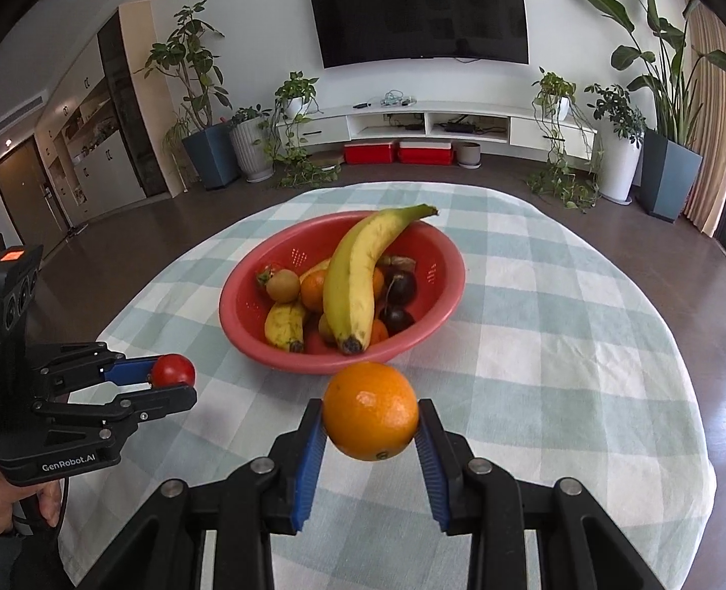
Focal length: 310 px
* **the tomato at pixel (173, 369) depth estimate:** 16.7 centimeters.
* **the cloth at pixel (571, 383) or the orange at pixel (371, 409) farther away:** The cloth.
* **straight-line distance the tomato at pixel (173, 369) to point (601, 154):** 209.3 centimeters.
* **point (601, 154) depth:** 129.3 centimeters.
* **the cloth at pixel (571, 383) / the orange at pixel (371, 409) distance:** 18.6 centimeters.
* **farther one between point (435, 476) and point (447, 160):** Point (447, 160).
